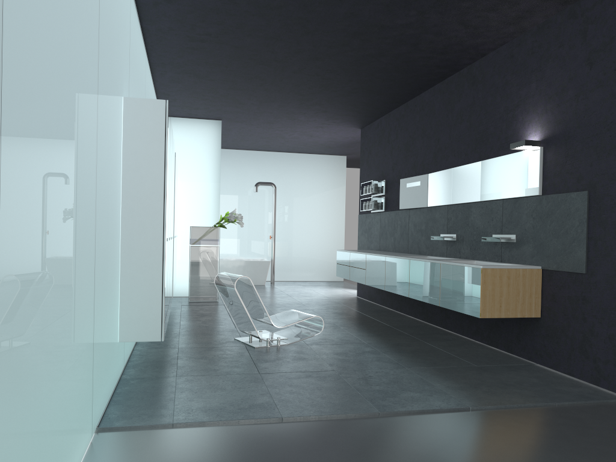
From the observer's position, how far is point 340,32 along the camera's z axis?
249 inches

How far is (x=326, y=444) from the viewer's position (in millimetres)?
3532

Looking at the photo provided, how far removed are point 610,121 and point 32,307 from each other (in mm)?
4995

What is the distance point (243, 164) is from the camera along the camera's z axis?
1531 cm

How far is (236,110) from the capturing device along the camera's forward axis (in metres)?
10.5

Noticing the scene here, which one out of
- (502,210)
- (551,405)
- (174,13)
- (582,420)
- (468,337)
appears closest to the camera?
(582,420)

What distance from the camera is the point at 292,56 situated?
286 inches

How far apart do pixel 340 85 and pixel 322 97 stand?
83 cm

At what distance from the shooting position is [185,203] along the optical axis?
11.2 meters

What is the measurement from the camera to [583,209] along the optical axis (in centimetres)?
521

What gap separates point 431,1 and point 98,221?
3997 mm

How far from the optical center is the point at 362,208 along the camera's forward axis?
11169 mm

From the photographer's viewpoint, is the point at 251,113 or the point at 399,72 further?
the point at 251,113

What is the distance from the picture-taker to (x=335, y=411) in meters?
4.14

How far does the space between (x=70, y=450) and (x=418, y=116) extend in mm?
7685

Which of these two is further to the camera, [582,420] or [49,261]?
[582,420]

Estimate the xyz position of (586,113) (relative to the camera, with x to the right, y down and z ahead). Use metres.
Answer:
(2.73, -1.26, 5.23)

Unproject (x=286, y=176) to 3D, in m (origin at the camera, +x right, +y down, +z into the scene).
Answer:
(-0.64, -1.93, 15.59)

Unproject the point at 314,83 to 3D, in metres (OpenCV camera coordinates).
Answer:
(0.11, -2.54, 8.49)

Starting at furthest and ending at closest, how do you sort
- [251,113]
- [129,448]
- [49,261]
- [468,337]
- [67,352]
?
[251,113]
[468,337]
[129,448]
[67,352]
[49,261]

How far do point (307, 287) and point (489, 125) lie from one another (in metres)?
8.00

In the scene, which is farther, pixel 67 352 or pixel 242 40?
pixel 242 40

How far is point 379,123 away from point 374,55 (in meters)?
3.83
